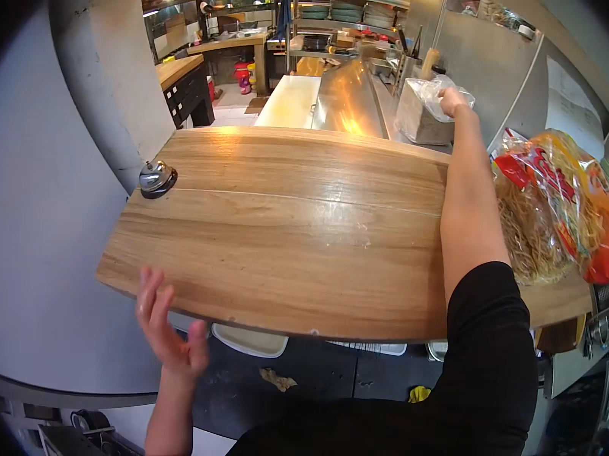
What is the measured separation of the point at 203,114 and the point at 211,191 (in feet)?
8.72

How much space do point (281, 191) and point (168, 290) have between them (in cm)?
23.3

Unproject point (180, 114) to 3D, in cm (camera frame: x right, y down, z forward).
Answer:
(-124.5, -114.2, 190.3)

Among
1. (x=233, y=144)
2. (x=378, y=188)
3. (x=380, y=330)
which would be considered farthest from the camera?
(x=233, y=144)

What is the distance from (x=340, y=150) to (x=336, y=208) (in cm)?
15.0

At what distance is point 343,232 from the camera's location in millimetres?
330

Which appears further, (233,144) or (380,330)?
(233,144)

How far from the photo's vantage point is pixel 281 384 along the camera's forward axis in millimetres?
580

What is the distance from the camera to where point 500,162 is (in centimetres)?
20.7

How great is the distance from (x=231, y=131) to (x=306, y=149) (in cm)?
18.0

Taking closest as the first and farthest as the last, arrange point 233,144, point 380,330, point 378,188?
point 380,330
point 378,188
point 233,144

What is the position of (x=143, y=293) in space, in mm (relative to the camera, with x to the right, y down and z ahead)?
(-162, 63, 187)

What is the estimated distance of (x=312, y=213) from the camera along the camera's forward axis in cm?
34.8

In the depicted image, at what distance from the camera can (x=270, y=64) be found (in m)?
2.58

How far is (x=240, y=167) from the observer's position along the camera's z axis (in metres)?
0.40

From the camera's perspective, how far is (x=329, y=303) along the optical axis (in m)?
0.28

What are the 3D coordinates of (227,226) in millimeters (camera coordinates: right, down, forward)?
(-116, -3, 338)

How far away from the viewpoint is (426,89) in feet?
1.46

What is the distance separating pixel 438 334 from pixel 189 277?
34.0cm

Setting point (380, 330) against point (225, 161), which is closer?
point (380, 330)

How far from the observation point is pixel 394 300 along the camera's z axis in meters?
0.27

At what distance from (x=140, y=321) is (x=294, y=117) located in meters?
1.21
